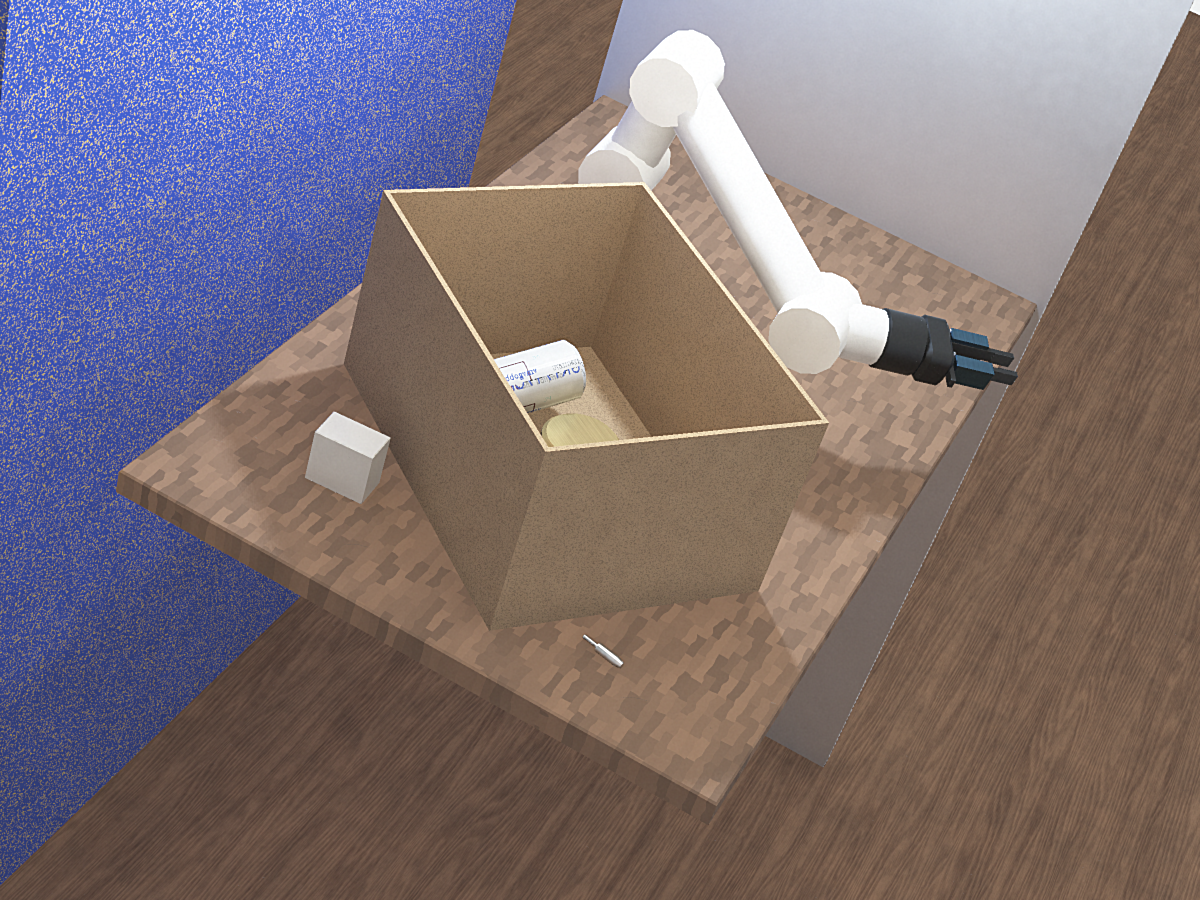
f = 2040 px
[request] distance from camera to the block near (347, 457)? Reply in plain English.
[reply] Maybe 2.0 m.
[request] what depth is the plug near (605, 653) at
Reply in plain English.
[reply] It's about 1.9 m away.
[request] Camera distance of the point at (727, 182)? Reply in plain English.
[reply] About 2.1 m from the camera.
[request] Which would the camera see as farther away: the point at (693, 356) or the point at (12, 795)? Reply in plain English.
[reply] The point at (12, 795), by depth.
